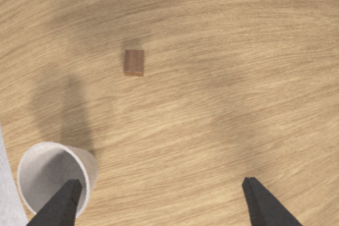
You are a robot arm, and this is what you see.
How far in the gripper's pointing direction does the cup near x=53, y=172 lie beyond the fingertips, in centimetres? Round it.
8 cm forward.
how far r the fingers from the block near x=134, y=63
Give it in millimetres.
The gap is 176 mm.
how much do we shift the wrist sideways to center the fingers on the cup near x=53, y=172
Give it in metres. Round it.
My estimate is 0.14 m left.
